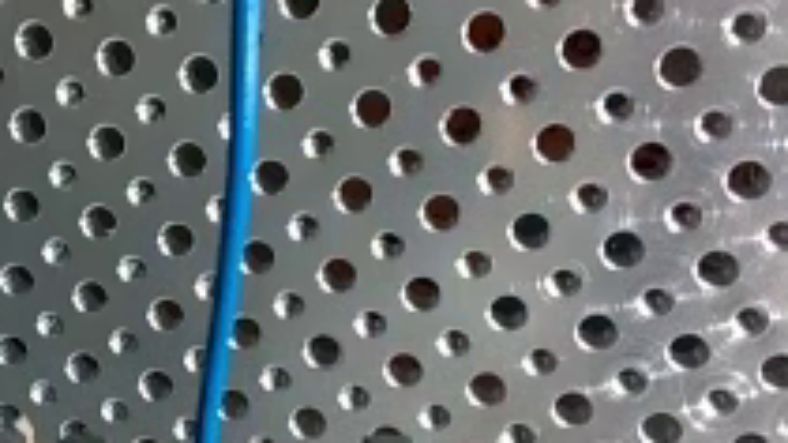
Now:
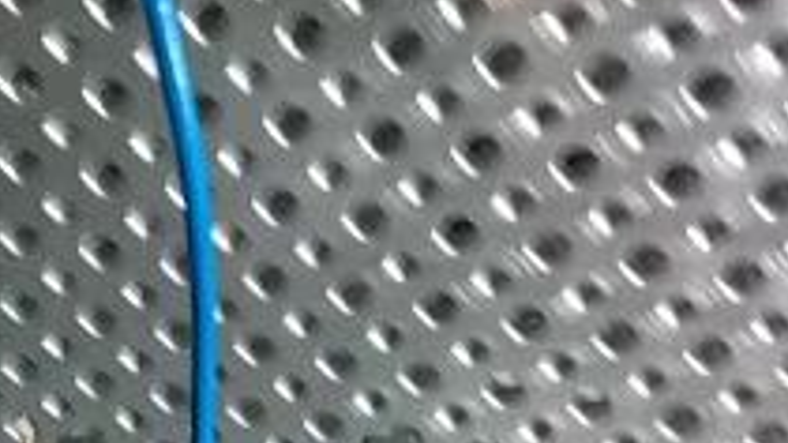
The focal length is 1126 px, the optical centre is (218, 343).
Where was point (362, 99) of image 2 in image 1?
out of view
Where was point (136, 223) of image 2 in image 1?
out of view
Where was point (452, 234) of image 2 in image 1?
out of view
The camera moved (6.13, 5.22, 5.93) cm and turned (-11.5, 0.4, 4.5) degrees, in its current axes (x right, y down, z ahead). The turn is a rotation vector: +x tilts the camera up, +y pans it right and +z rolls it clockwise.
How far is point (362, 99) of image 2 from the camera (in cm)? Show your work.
In image 1: out of view, so can't triangulate
Depth ≈ 23.5 cm
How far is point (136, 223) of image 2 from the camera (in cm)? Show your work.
In image 1: out of view, so can't triangulate
Depth ≈ 26.4 cm
